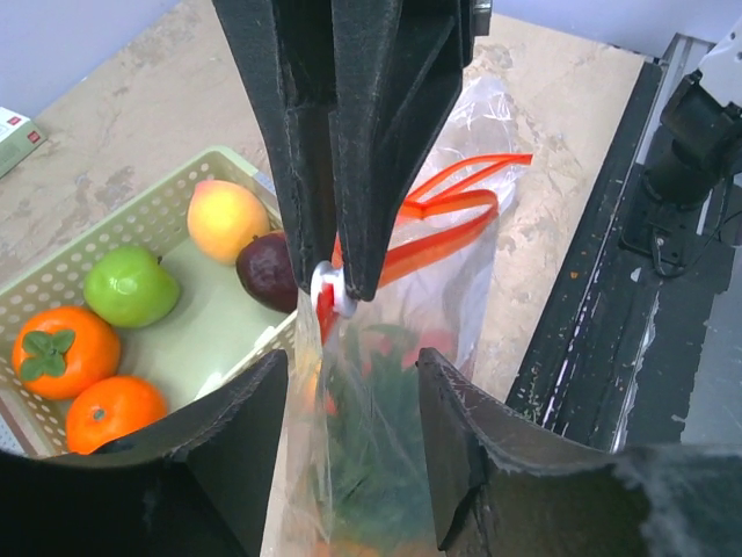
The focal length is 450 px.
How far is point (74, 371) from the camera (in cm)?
37.6
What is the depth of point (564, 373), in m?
0.42
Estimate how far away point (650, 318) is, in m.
0.44
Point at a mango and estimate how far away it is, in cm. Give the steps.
Location: (227, 217)
Edges: (195, 188), (247, 244)
Apparent size = sqrt((247 - 195)^2 + (244 - 188)^2) = 76 px
Physical size: about 7.8 cm
Depth = focal length * physical size / apparent size = 450 * 7.8 / 76 = 46.2 cm
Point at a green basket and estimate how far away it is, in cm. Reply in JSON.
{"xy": [217, 330], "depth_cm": 44.7}
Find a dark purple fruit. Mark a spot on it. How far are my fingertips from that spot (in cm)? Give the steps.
Where the fingertips would meet: at (351, 358), depth: about 14.8 cm
Dark purple fruit: at (263, 263), depth: about 40.6 cm
Ahead = object depth - fingertip depth = 40.6 - 14.8 = 25.8 cm
Right of the fingertips: about -9.4 cm
Down from the fingertips: about -4.1 cm
Straight-line distance = sqrt(ahead^2 + right^2 + down^2) = sqrt(25.8^2 + (-9.4)^2 + (-4.1)^2) = 27.8 cm
